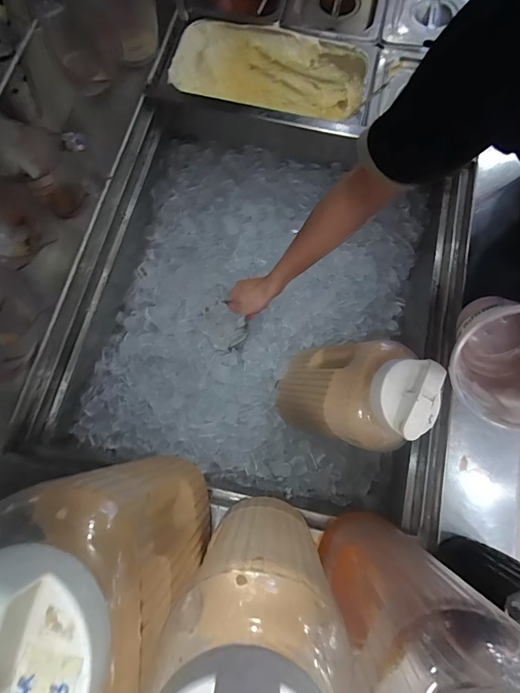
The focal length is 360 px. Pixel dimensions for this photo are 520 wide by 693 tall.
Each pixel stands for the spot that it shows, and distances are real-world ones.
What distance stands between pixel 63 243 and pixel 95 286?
0.228 feet

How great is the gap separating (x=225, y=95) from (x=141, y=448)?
2.075 feet

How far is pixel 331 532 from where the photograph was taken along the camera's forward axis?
1.192 feet

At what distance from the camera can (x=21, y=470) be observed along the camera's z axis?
41.6cm

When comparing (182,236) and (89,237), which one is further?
(182,236)

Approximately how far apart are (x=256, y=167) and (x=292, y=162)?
2.52 inches

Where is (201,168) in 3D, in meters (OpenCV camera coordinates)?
(-0.103, -0.313, 0.625)

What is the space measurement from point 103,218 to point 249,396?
33.9 cm

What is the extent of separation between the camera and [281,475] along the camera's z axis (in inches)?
21.55

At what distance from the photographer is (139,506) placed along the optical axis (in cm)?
24.3

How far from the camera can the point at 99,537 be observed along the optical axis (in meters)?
0.212

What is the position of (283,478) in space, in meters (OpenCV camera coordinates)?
(0.037, 0.201, 0.545)

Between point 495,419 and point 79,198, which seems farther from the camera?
point 79,198

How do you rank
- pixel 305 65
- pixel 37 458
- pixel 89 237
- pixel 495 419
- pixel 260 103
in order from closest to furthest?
1. pixel 495 419
2. pixel 37 458
3. pixel 89 237
4. pixel 305 65
5. pixel 260 103

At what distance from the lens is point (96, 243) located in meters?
0.496

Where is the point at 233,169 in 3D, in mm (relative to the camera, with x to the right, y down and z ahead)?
(-46, -314, 628)

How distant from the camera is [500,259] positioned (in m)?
0.476

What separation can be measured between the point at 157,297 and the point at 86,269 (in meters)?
0.136

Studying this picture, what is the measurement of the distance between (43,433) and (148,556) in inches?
11.64

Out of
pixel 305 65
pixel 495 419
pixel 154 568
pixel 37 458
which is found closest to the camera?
pixel 154 568

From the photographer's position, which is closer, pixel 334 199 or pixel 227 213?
pixel 334 199

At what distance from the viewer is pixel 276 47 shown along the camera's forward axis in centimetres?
59.6

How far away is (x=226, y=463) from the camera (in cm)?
54.2
